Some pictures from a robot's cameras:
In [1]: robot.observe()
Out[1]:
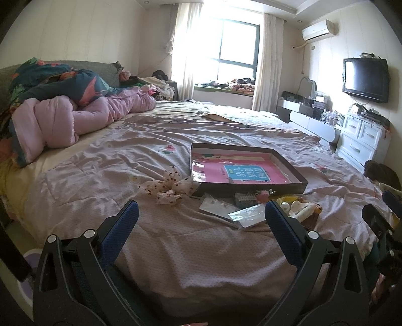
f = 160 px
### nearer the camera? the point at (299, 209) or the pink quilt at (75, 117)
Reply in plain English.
The point at (299, 209), it seems.

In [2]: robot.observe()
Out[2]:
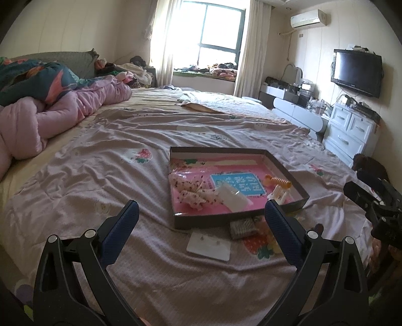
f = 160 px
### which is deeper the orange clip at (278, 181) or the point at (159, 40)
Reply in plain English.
The point at (159, 40), I'd say.

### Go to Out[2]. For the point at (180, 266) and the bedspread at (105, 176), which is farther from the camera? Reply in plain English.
Probably the bedspread at (105, 176).

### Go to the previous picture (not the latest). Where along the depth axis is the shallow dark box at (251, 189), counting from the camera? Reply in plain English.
About 0.314 metres.

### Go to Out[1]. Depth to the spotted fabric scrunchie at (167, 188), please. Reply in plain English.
The camera is 0.290 metres from the spotted fabric scrunchie at (167, 188).

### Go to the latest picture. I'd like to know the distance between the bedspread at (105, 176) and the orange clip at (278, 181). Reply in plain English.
0.412 metres

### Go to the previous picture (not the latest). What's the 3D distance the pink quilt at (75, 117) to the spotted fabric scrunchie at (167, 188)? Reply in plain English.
Estimated: 0.600 metres.

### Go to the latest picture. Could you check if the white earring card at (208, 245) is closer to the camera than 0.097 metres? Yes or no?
no

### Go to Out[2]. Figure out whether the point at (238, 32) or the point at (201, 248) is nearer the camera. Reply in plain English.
The closer one is the point at (201, 248).

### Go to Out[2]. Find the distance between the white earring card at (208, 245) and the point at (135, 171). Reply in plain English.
I'd say 0.236 metres.

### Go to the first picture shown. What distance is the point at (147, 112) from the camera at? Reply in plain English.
The point at (147, 112) sits about 1.184 metres away.

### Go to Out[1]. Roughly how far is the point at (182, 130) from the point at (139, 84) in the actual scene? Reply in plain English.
Roughly 1.751 metres in a straight line.

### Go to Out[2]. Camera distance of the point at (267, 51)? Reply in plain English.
The depth is 2.305 metres.

